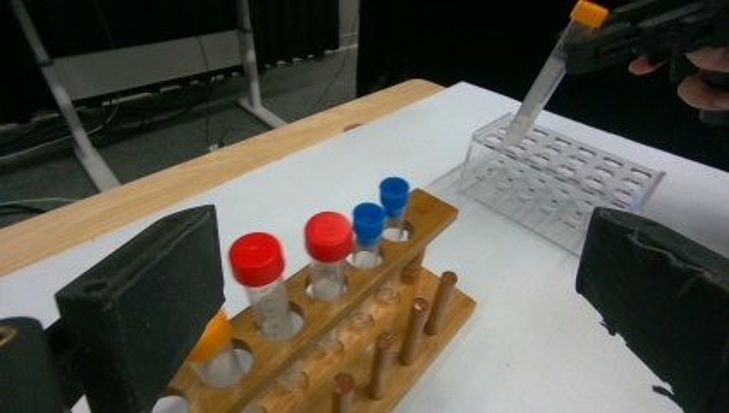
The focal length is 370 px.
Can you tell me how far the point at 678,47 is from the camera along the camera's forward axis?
0.239 metres

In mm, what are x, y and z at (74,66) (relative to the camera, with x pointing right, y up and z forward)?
(-1034, 503, 1322)

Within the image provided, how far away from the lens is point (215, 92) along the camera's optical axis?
6.746 feet

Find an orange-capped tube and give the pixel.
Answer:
(210, 338)

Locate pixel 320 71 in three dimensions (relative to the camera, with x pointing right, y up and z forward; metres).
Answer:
(-0.279, 0.864, 2.376)

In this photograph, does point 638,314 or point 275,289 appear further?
point 275,289

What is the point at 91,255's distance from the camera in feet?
1.014

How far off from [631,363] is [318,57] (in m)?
2.617

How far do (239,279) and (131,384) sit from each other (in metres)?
0.088

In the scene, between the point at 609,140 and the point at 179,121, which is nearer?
the point at 609,140

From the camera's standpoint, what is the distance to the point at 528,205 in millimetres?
355

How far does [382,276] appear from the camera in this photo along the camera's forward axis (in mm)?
203

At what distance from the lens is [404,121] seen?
1.761 feet

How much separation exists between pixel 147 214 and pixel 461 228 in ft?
1.047

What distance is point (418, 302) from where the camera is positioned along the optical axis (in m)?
0.204

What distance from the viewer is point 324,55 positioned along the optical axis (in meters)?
2.603

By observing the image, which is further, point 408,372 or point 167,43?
point 167,43

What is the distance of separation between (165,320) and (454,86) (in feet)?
2.149
